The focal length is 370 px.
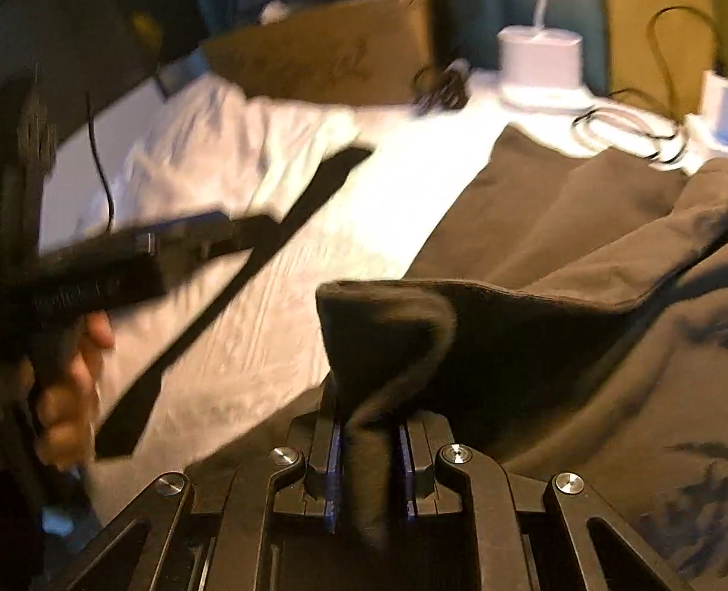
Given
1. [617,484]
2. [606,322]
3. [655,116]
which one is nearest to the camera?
[617,484]

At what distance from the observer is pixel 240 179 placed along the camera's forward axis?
0.928 ft

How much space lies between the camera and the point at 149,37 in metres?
0.329

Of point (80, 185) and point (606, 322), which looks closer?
point (606, 322)

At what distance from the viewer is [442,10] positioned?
33.3cm

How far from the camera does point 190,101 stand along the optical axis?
1.010ft

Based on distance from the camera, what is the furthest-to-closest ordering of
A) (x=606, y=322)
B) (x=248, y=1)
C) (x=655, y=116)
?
1. (x=248, y=1)
2. (x=655, y=116)
3. (x=606, y=322)

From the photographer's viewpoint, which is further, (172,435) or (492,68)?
(492,68)

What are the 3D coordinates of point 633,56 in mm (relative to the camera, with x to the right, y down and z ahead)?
(283, -252, 244)

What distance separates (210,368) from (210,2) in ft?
1.528

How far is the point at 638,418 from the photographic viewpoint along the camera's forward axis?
9.7 cm

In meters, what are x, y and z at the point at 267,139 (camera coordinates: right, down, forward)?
(-0.083, -0.135, 0.290)

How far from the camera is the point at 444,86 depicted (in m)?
0.329

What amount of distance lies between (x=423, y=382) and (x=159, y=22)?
0.536 meters

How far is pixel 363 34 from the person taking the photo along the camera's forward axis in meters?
0.295

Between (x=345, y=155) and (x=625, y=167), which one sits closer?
(x=625, y=167)

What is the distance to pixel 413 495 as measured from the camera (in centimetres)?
6.8

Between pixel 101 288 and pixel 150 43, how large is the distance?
44.8 cm

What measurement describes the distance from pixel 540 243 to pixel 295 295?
0.483 feet

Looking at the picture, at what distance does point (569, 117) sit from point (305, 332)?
314mm

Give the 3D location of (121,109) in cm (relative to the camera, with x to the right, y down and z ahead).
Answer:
(-30.2, -23.1, 33.9)

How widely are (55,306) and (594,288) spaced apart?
7.88 inches

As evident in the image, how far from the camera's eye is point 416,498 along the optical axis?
68mm
